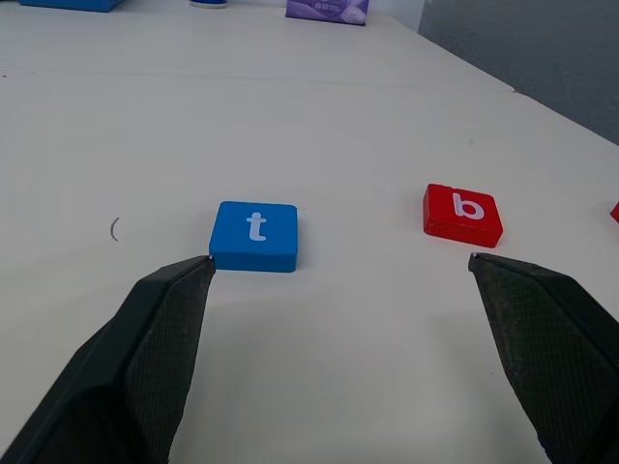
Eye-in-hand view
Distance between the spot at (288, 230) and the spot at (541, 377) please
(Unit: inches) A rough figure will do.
~4 in
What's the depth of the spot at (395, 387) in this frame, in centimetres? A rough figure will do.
That's 11 cm.
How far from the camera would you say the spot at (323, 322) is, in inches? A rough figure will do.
About 5 in.
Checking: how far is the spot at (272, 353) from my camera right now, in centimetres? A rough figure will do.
Looks like 11 cm.
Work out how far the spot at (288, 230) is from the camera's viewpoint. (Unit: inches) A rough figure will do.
About 6 in.
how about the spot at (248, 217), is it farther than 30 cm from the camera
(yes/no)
No.
